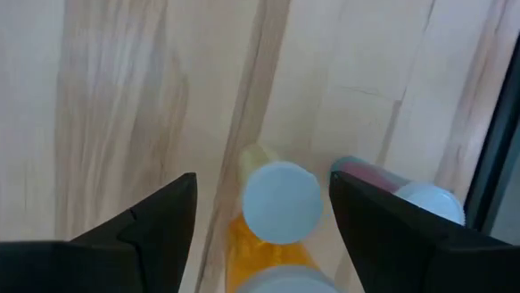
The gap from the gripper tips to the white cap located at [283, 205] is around 1.9cm.
